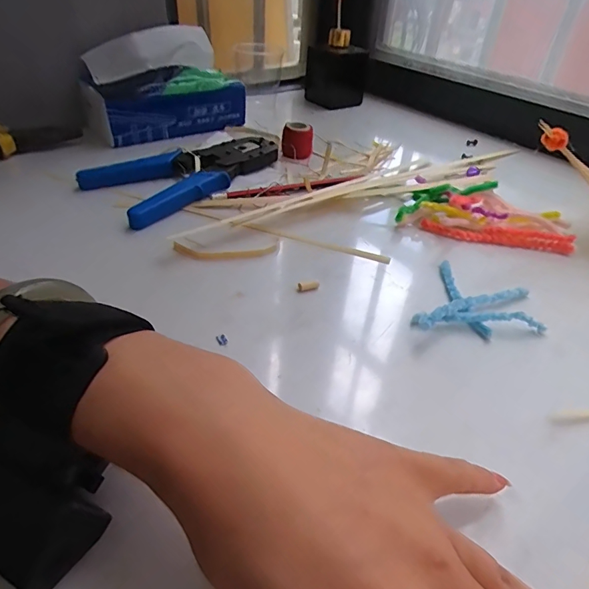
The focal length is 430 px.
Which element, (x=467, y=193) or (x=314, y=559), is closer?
(x=314, y=559)

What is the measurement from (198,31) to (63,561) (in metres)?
0.560

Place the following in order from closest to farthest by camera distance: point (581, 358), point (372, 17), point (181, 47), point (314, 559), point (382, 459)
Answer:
point (314, 559)
point (382, 459)
point (581, 358)
point (181, 47)
point (372, 17)

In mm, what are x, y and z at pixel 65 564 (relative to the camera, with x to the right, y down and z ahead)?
(-82, 97, 155)

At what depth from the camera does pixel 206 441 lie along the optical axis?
5.12 inches

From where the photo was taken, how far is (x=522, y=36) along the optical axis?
0.651 meters

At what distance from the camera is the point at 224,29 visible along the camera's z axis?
0.777 m

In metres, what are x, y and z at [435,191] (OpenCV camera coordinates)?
(0.129, -0.094, 0.396)

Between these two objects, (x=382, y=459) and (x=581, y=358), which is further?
(x=581, y=358)

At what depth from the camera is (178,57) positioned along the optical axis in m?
0.510

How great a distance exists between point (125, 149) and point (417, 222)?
13.23 inches

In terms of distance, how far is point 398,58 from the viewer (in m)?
0.693

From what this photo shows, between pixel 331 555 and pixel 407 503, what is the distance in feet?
0.120

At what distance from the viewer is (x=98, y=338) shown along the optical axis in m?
0.153

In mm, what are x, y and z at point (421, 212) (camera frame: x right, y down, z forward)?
(114, -74, 386)

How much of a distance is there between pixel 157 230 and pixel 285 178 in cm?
14.8

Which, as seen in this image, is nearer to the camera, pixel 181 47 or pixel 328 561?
pixel 328 561

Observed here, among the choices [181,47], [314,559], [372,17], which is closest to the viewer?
[314,559]

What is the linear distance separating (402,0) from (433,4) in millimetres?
60

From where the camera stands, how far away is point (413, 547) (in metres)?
0.130

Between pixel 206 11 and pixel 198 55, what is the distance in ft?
0.877

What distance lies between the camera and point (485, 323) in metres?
0.280

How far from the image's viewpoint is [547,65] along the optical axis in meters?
0.636
